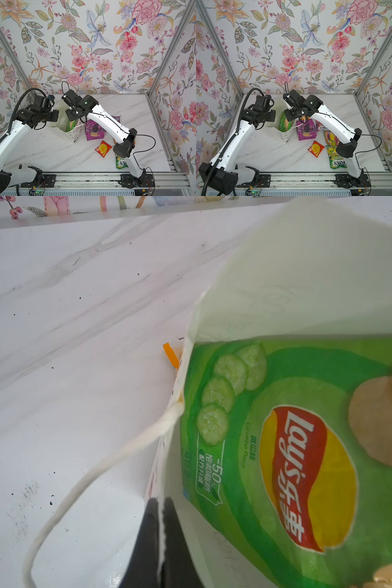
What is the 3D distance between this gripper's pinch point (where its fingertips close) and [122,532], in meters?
0.27

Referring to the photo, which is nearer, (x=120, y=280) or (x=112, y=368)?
(x=112, y=368)

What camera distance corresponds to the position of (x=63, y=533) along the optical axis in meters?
0.29

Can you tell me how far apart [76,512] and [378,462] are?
13.23 inches

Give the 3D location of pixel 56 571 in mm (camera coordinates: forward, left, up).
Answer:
(277, 190, -228)

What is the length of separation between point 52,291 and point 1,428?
0.23m

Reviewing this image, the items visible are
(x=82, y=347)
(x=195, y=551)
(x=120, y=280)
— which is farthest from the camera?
(x=120, y=280)

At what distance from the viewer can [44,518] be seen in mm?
284

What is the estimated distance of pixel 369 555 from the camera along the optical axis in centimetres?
12.7

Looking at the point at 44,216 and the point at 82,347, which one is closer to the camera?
the point at 82,347

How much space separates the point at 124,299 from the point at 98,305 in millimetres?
46

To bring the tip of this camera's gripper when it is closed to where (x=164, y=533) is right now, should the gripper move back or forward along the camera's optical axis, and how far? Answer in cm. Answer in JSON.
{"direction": "back", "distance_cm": 2.0}

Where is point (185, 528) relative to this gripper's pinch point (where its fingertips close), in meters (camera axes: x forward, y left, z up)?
(0.107, -0.005, -0.066)

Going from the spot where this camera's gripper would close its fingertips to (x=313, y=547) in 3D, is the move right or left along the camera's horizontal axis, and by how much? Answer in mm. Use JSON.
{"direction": "right", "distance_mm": 85}

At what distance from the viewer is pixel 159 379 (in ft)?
1.16

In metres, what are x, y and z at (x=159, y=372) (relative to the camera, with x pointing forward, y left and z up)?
(0.357, 0.062, 0.031)

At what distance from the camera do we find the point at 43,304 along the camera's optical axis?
340 mm

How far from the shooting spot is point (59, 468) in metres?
0.30

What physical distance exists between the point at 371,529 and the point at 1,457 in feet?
1.33

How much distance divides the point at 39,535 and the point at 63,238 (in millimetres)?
466

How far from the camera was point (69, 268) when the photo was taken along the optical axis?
36.1 cm

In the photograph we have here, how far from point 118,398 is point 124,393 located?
11mm

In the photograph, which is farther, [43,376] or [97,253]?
[97,253]

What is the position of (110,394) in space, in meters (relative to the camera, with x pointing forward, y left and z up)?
(0.335, 0.137, -0.004)

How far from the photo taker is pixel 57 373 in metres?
0.32

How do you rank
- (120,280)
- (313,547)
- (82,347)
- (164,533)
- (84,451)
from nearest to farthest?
(164,533) → (313,547) → (84,451) → (82,347) → (120,280)

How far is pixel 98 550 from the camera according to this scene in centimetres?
29.2
